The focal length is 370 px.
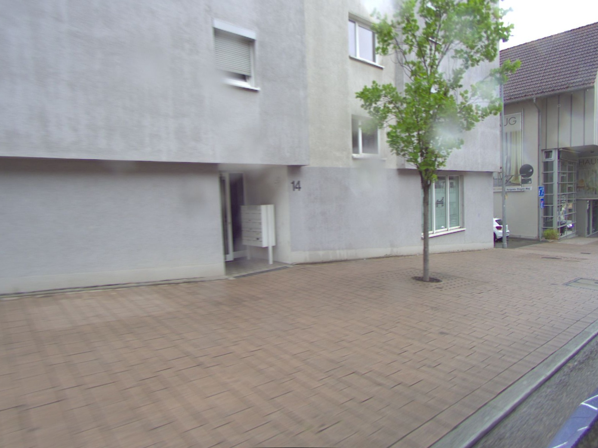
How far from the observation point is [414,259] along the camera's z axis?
11.1 meters

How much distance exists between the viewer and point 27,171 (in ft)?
18.3

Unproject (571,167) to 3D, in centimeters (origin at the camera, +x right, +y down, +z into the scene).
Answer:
(1880, -375, 2576)

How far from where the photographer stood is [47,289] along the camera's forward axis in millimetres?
5728

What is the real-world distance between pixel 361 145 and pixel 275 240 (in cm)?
398

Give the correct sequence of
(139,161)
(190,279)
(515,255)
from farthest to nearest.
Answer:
(515,255)
(190,279)
(139,161)

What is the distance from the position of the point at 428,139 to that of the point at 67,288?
284 inches

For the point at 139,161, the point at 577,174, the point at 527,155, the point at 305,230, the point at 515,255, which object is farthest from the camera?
the point at 577,174

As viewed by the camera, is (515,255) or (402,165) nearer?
(402,165)

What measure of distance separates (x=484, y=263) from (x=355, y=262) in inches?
153

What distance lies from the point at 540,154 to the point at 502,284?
20.7m

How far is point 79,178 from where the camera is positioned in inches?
238

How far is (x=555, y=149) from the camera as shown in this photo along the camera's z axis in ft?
79.3

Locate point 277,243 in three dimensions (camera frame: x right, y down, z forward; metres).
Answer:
(-0.56, 0.47, 9.56)

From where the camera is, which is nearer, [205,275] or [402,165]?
[205,275]

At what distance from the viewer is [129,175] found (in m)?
6.53

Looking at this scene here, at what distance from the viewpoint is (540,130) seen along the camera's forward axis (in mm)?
23972

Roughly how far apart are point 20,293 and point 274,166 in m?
5.78

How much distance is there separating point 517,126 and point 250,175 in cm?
2220

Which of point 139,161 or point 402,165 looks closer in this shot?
point 139,161

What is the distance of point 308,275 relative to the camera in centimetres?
787

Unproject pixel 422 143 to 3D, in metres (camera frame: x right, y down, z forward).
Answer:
(2.68, -1.69, 8.07)

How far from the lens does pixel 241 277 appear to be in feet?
25.4
